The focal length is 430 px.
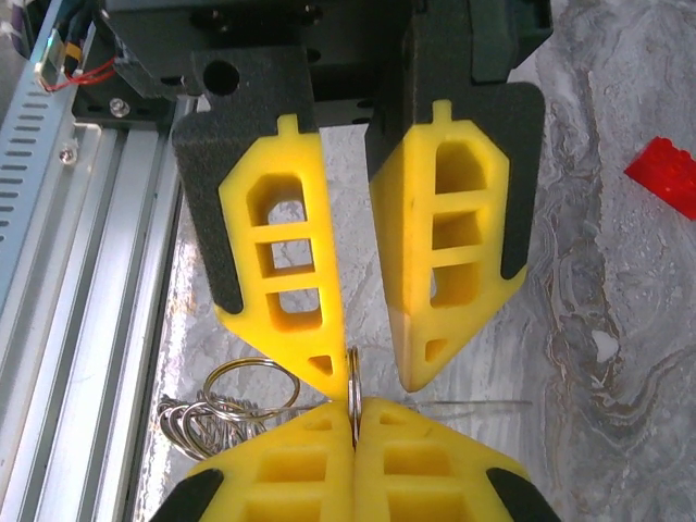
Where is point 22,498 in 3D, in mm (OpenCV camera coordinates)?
(-175, 127, 226)

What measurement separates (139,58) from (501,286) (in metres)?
0.086

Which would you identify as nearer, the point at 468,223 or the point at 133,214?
the point at 468,223

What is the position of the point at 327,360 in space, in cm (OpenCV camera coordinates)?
(-0.5, 2.2, 9.6)

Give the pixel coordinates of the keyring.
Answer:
[353,381]

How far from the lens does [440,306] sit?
3.69 inches

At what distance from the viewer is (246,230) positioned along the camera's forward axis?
81 millimetres

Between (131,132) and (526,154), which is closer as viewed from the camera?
(526,154)

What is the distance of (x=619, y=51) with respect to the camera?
39.2 centimetres

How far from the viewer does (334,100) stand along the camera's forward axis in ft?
0.371

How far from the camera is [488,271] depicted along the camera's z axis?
0.297ft

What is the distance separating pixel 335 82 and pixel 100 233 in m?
0.243

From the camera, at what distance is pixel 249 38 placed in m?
0.078

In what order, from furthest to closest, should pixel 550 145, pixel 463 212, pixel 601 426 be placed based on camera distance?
pixel 550 145, pixel 601 426, pixel 463 212

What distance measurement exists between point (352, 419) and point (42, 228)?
292 millimetres

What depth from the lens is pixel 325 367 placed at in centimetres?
9.5

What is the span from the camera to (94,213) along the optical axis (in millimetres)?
289
